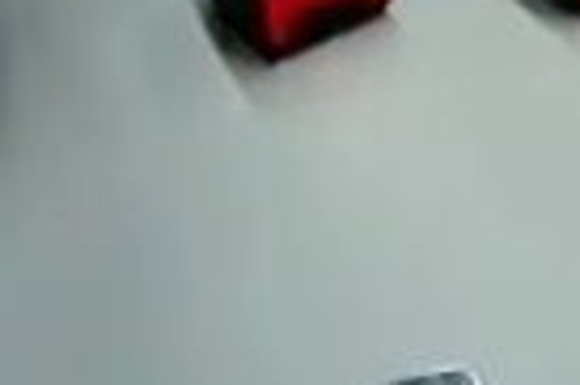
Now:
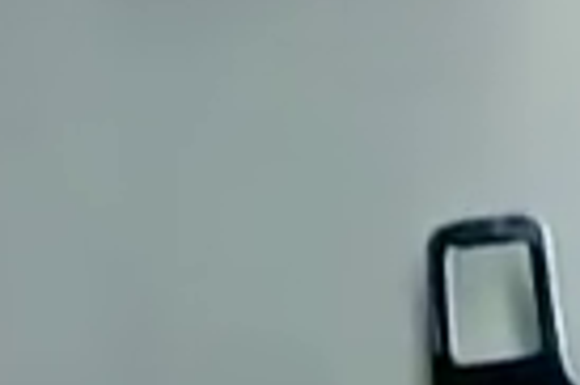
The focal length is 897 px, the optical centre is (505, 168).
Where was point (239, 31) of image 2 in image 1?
[134, 242]
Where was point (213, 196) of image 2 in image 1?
out of view
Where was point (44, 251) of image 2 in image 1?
out of view
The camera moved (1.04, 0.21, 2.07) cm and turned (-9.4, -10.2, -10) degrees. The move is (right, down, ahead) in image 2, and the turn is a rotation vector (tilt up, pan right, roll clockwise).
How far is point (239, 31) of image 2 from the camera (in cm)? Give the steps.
Same point in image 1: (134, 242)
Lens distortion: too large to triangulate
Depth by eye ≈ 21.5 cm
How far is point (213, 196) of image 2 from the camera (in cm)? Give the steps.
Same point in image 1: out of view, so can't triangulate
Depth by eye ≈ 18.1 cm
